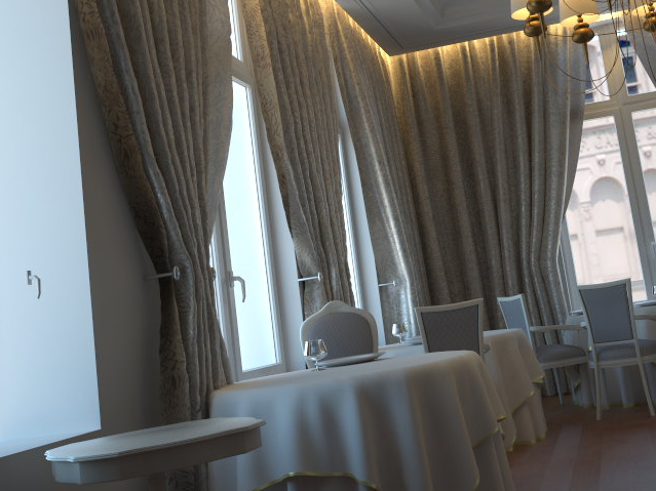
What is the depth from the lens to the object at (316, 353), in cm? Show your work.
Edges: (317, 339), (317, 370)
Actual size across the line of sight ~ 17.3 cm
Size in pixels = 370 - 339 = 31 px
Focal length ~ 910 px
Distance = focal length * actual size / size in pixels = 910 * 17.3 / 31 = 507.8 cm
